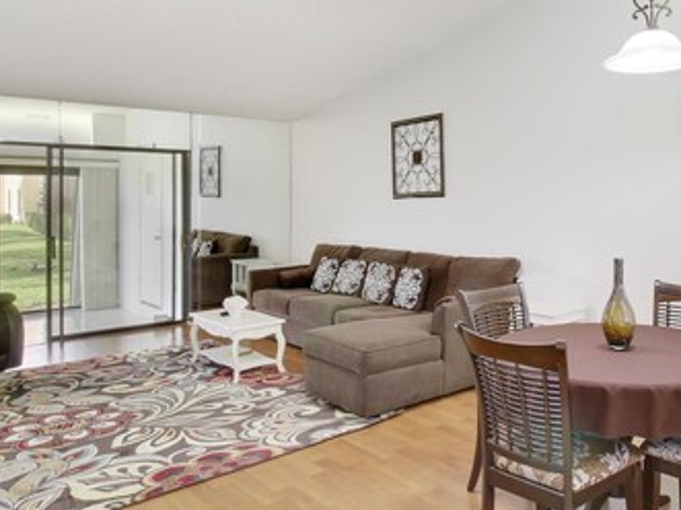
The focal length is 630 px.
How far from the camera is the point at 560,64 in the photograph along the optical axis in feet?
13.9

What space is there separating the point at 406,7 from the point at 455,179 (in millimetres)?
1456

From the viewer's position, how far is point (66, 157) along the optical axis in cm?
635

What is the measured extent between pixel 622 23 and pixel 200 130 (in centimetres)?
444

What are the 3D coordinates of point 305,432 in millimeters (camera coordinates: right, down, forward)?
(-167, 1008, 3808)

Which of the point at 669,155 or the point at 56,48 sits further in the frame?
the point at 56,48

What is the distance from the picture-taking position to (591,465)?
2064 millimetres

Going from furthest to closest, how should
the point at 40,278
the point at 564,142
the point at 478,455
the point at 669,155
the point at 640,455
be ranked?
the point at 40,278, the point at 564,142, the point at 669,155, the point at 478,455, the point at 640,455

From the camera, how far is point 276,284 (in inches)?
256

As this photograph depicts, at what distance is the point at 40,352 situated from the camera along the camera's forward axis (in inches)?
243

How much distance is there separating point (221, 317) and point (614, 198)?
3.10m

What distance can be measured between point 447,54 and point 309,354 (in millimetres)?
2735

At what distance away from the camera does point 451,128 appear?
5203 millimetres

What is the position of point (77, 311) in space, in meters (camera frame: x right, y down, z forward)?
(-2.47, 0.52, 6.84)

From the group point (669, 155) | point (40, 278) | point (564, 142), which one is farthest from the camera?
point (40, 278)

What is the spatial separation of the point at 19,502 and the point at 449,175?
140 inches

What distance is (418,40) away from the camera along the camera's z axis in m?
5.15

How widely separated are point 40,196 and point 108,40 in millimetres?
2175

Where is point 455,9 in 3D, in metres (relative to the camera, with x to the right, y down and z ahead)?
(0.88, -1.88, 4.62)

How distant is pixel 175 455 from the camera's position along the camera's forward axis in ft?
11.9

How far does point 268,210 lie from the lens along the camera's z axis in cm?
735

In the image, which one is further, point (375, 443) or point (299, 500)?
point (375, 443)

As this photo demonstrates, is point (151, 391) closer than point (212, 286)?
Yes
